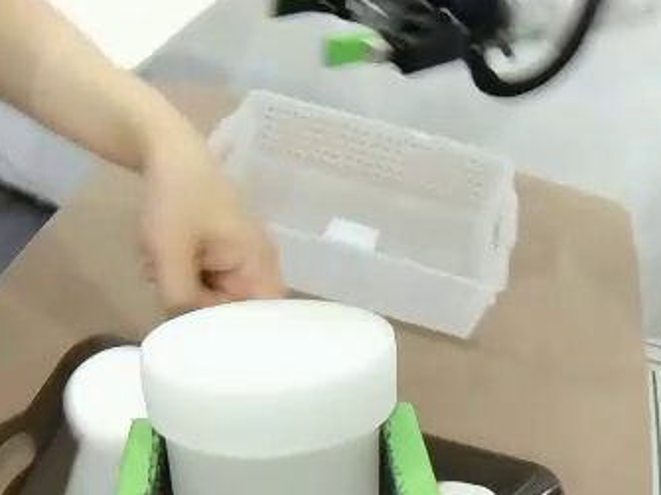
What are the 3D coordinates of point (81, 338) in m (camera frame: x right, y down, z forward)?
(-0.186, 0.069, 0.513)

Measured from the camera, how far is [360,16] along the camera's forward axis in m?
0.510

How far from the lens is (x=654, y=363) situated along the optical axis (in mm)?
873

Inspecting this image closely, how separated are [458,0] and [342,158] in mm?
279

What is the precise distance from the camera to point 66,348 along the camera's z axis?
544mm

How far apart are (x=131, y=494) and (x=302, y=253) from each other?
477 mm

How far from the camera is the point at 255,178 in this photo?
751mm

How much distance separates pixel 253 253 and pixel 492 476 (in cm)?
24.0

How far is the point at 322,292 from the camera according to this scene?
0.614m

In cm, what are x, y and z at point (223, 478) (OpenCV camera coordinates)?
(-1.9, 4.2, 12.5)

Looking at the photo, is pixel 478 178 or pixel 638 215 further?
pixel 638 215

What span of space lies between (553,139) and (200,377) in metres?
1.483

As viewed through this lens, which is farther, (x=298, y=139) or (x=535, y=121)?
(x=535, y=121)

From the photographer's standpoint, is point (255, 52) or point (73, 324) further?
point (255, 52)

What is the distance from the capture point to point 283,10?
0.527 meters

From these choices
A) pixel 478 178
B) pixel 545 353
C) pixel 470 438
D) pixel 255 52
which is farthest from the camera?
pixel 255 52

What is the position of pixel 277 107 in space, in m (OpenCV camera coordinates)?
(-0.054, -0.146, 0.733)

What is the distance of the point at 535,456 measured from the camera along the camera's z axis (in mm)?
535

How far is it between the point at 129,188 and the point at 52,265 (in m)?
0.129

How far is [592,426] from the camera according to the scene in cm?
56.6

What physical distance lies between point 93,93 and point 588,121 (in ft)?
4.059

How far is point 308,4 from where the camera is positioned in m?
0.529

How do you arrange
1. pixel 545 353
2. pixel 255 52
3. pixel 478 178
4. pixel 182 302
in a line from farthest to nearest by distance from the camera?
pixel 255 52 → pixel 478 178 → pixel 545 353 → pixel 182 302
